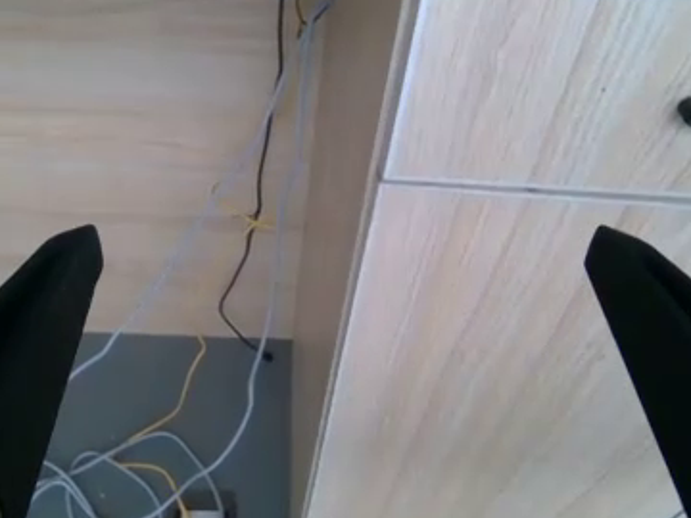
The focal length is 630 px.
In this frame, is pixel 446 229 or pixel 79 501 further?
pixel 79 501

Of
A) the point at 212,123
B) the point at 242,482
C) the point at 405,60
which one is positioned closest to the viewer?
the point at 405,60

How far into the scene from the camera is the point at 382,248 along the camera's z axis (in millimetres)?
430

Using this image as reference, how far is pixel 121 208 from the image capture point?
3.344 feet

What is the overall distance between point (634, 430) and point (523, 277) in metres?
0.25

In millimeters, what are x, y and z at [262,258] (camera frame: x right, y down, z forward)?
(-141, 3, 1100)

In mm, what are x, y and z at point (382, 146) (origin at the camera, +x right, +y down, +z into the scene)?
(21, -61, 374)

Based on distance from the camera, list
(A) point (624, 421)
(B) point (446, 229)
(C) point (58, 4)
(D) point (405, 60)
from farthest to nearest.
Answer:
1. (C) point (58, 4)
2. (A) point (624, 421)
3. (B) point (446, 229)
4. (D) point (405, 60)

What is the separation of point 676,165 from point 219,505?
2.878ft

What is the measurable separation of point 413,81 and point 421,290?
6.49 inches

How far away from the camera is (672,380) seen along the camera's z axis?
0.11m

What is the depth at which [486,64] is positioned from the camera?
1.109ft

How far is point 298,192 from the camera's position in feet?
3.30

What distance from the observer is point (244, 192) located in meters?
1.01

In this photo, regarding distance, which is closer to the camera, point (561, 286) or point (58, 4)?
point (561, 286)

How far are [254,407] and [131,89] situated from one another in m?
0.57

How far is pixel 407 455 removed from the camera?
634mm

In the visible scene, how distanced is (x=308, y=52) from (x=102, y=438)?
71.9 centimetres

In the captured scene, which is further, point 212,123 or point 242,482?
point 242,482

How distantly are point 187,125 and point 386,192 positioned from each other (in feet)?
1.96

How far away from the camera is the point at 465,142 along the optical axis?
37.1 centimetres

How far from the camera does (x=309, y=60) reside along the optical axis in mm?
836

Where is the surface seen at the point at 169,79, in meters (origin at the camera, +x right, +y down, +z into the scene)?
(-0.234, -0.236, 0.870)
